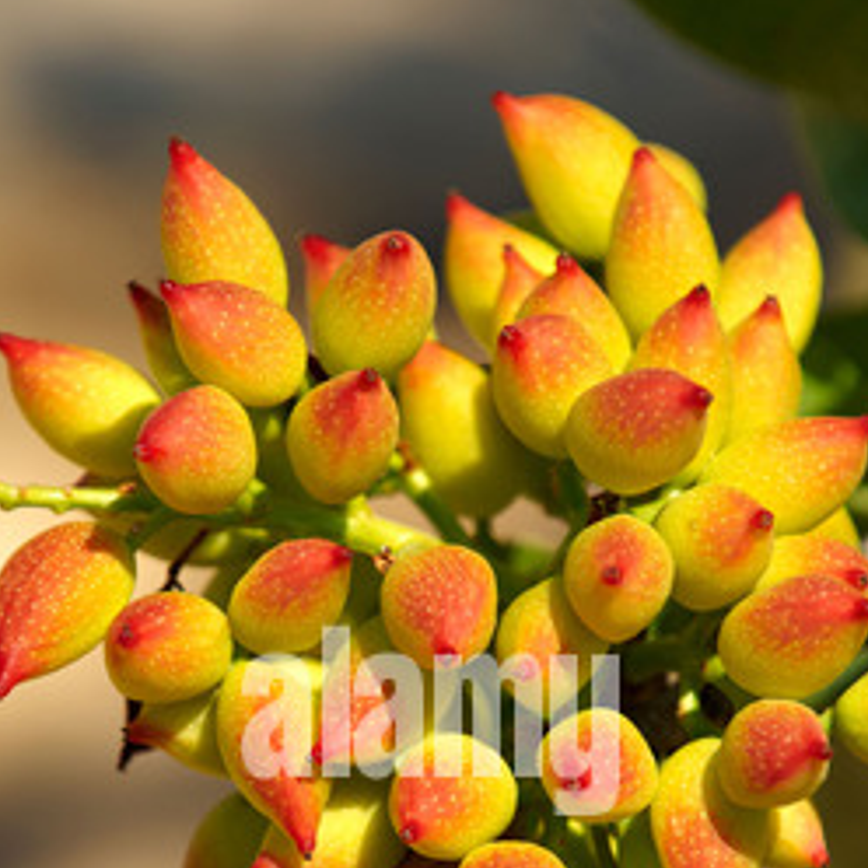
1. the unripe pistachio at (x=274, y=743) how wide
0.010m
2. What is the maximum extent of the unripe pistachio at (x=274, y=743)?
0.022m
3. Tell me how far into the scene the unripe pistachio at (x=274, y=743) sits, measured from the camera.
0.295m
